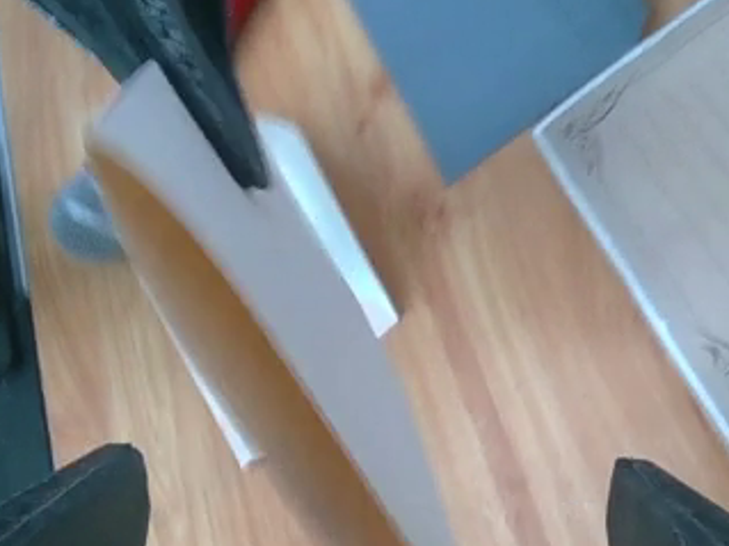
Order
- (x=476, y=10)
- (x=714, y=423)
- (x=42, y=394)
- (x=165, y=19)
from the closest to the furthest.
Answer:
(x=165, y=19)
(x=714, y=423)
(x=476, y=10)
(x=42, y=394)

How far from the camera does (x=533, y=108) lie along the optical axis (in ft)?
1.56

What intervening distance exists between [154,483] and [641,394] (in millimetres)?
274

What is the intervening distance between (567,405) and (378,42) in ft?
0.78

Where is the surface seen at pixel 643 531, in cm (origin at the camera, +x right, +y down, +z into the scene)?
(3.5, 3.2, 11.9)

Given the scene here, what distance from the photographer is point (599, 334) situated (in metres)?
0.42

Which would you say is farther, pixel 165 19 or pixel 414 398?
pixel 414 398

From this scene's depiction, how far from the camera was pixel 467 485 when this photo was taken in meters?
0.43

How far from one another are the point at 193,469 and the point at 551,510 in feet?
0.68

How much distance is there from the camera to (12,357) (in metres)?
0.63

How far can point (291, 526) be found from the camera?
0.48 metres

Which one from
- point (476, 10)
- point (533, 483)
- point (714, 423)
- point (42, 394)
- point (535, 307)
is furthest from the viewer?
point (42, 394)

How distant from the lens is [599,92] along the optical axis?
457 millimetres

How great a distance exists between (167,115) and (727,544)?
4.70 inches

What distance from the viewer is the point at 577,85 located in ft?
1.53

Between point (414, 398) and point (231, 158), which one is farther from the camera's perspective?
point (414, 398)

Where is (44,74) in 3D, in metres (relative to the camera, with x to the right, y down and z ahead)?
(-0.224, -0.138, 0.714)

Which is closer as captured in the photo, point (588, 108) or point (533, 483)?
point (533, 483)

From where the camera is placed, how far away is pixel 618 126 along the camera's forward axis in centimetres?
44.6

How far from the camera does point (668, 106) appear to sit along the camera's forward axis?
1.427 feet

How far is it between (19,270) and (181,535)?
0.24 metres

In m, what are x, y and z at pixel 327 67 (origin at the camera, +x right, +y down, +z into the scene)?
(-0.020, -0.114, 0.562)

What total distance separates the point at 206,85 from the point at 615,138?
0.967 feet
